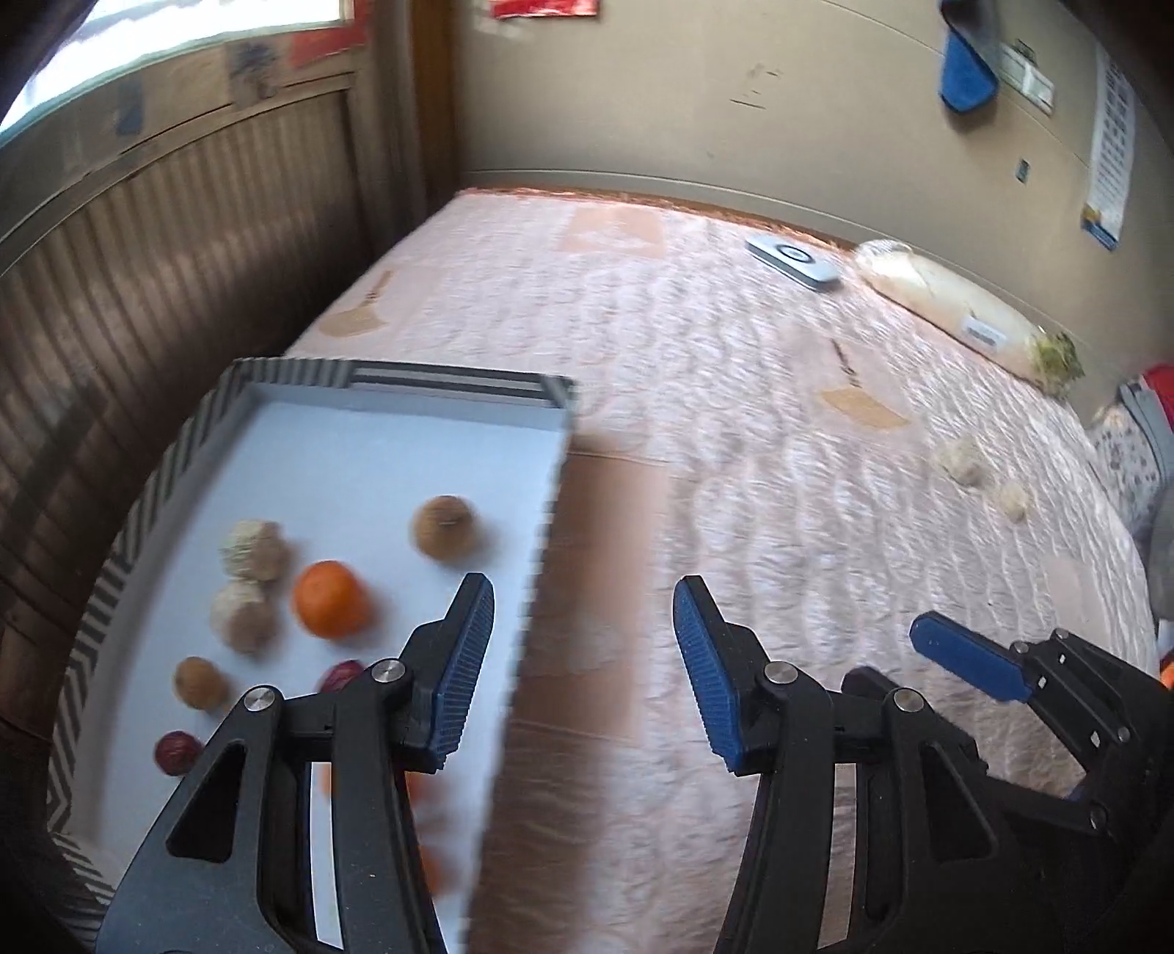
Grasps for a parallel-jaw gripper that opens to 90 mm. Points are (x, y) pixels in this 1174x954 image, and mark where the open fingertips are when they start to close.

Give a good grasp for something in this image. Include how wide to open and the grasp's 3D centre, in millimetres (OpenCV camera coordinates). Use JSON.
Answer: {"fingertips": [[486, 645], [551, 657]], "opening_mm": 25, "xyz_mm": [-23, 65, 162]}

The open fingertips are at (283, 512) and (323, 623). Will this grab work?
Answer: No

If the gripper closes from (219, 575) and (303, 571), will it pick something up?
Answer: Yes

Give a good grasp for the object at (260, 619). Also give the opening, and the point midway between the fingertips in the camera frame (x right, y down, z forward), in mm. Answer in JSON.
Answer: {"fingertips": [[232, 678], [279, 513]], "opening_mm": 86, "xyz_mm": [-149, 51, 162]}

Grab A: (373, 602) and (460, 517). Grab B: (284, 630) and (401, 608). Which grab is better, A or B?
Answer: B

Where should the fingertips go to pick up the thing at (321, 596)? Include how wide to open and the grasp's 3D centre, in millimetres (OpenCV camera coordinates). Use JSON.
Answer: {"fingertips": [[301, 658], [379, 564]], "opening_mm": 54, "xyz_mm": [-100, 54, 162]}

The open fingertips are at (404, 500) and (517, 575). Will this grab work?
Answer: Yes

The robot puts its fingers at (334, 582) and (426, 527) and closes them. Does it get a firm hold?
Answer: No

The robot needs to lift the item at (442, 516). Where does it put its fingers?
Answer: [[400, 595], [495, 491]]

